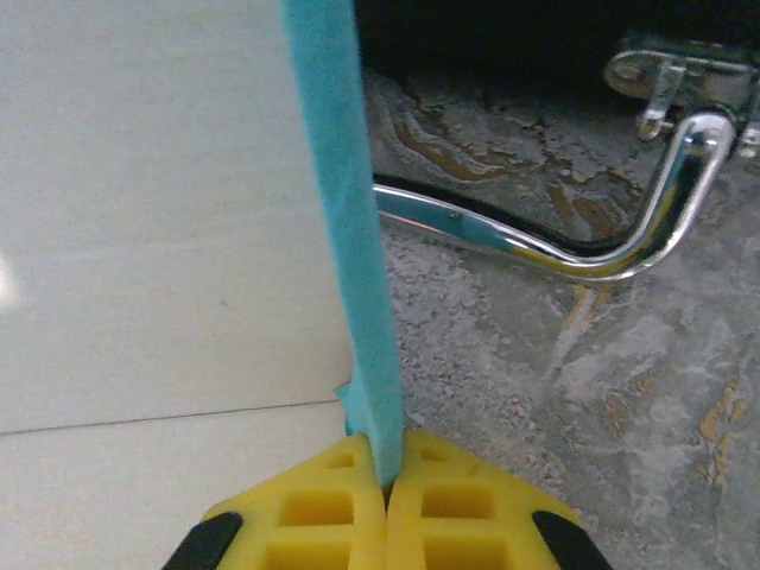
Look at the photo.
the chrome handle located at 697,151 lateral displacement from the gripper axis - Right 5.3 centimetres.
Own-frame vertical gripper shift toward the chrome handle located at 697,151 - Up.
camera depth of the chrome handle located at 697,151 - 7.9 centimetres.
